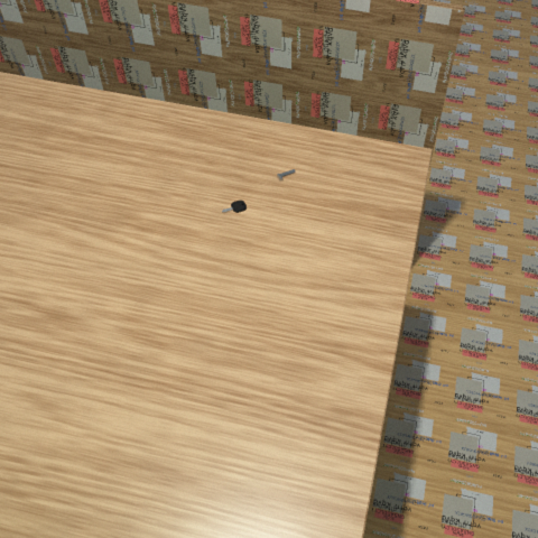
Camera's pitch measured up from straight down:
39°
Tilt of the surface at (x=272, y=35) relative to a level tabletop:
90°
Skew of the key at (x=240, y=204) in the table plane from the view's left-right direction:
24°
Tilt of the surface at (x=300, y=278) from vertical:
90°
